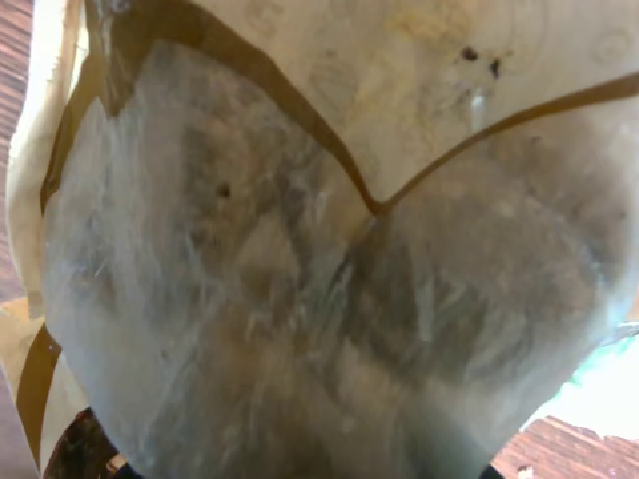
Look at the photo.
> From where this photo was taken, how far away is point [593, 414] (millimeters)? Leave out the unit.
181
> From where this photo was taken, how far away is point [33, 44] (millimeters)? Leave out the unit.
129
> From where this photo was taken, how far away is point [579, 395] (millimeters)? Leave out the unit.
178
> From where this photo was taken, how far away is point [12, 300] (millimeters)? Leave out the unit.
171
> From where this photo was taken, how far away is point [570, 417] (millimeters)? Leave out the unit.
183
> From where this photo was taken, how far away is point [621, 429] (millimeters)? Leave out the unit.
183
